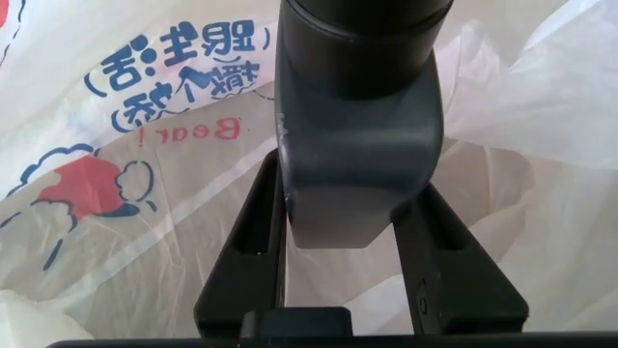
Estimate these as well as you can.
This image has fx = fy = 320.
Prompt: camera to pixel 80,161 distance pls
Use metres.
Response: around 0.194 metres

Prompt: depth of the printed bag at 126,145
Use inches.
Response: around 8.0 inches

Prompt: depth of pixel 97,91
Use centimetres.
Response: around 16.6 centimetres

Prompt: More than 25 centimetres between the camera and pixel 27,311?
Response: no

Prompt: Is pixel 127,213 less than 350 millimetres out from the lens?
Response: yes

